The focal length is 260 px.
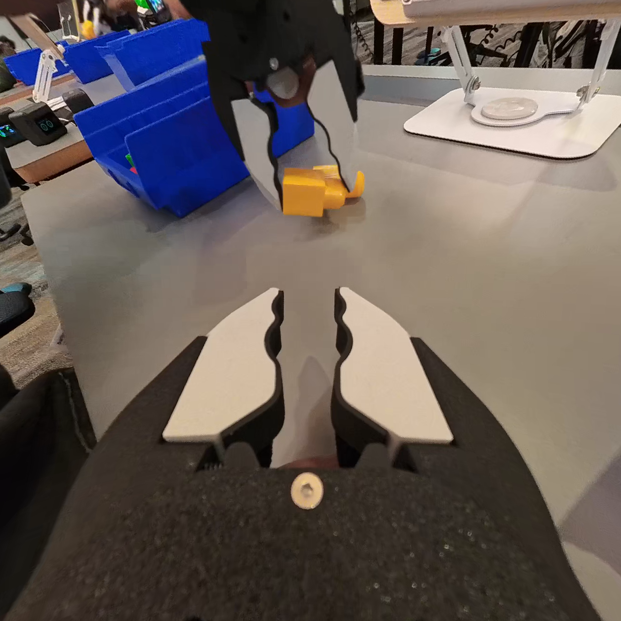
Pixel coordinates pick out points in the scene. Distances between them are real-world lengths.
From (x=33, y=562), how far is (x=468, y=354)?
1.098ft

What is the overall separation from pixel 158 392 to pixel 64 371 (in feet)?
1.107

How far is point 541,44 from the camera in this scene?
1444 millimetres

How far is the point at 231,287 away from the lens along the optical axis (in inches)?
10.04

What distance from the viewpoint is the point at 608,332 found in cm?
16.7

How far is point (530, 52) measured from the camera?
1.617 metres

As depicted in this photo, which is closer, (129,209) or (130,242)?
(130,242)

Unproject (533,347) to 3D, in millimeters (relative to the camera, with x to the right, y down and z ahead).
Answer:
(145, 24, 170)

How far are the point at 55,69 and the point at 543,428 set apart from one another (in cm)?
216.1

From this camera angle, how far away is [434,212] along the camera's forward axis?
0.265 m

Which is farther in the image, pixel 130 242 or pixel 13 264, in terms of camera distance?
pixel 13 264

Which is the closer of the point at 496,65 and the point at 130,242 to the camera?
the point at 130,242

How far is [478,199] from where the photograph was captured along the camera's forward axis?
0.870ft

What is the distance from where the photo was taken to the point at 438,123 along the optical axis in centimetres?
36.9

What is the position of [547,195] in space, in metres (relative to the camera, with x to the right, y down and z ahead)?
(0.227, -0.110, 0.250)

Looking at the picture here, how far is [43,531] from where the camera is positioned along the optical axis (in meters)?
0.197

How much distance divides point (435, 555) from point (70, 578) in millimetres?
58
